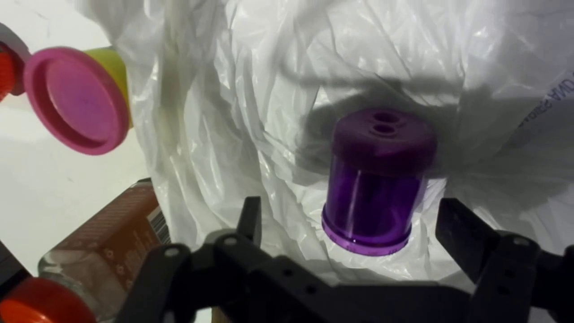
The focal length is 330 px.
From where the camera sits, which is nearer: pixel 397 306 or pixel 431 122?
pixel 397 306

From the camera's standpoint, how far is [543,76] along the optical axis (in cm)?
13.4

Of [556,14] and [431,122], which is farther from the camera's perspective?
[431,122]

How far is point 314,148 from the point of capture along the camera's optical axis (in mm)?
187

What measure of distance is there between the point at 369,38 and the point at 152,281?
133 mm

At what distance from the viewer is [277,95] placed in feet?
0.585

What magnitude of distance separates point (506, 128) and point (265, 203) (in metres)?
0.129

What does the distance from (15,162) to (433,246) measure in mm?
333

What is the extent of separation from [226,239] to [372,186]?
67 mm

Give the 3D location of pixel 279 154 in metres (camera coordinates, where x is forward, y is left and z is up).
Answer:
(0.192, 0.005, 0.005)

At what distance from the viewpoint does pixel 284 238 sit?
0.207 meters

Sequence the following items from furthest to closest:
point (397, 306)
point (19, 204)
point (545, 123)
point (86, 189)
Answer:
point (19, 204) > point (86, 189) > point (545, 123) > point (397, 306)

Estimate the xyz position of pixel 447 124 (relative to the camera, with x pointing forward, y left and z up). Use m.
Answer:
(0.157, -0.076, 0.019)

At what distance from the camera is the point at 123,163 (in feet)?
0.795

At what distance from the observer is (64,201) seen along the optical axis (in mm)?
288

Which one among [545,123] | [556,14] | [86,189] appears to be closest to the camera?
[556,14]

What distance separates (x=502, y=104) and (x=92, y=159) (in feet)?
0.870

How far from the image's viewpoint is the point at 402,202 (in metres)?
0.148

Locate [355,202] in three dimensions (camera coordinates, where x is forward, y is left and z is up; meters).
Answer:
(0.149, -0.031, -0.018)

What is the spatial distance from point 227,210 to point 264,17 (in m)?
0.105

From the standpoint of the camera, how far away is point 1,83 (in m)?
0.207

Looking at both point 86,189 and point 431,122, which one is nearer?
point 431,122

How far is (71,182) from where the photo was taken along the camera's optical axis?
27.1cm
